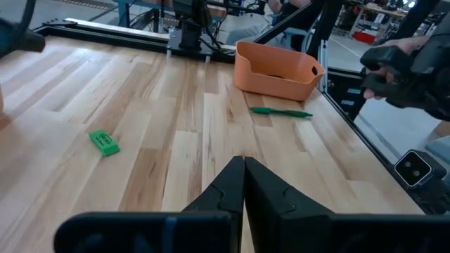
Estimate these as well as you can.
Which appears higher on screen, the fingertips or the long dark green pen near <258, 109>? the long dark green pen near <258, 109>
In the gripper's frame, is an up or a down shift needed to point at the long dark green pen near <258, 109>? down
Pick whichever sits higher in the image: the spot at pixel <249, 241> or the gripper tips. the gripper tips
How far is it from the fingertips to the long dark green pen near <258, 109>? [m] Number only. 0.356
